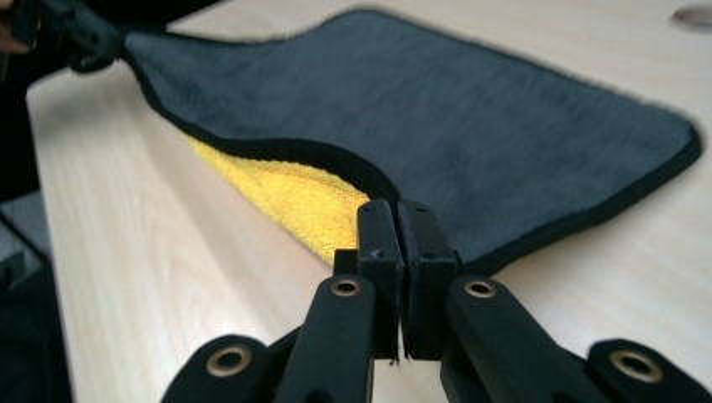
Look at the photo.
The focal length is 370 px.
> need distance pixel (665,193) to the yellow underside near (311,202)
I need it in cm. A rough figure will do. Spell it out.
twenty centimetres
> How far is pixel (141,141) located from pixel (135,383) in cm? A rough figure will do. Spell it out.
twenty-two centimetres
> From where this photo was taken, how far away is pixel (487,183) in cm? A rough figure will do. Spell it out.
twenty-one centimetres
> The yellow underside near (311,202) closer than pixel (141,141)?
yes
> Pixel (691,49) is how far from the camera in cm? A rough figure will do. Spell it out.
twenty-seven centimetres
